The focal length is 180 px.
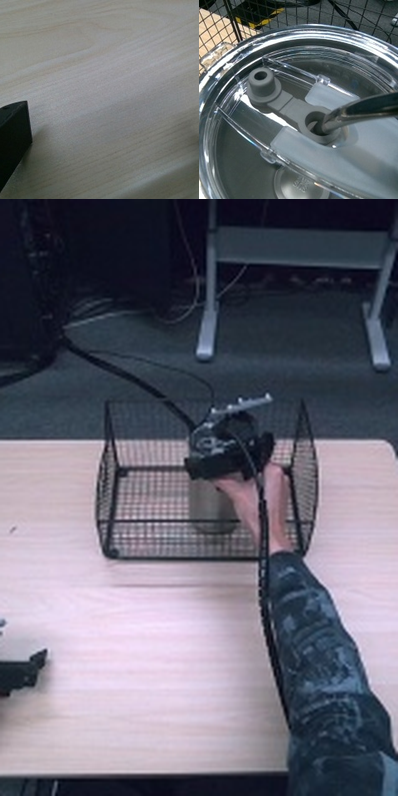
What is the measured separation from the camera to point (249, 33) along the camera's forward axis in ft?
1.17

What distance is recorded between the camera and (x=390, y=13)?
54.91 inches

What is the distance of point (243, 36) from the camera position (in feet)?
1.16

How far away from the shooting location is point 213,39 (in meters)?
0.36
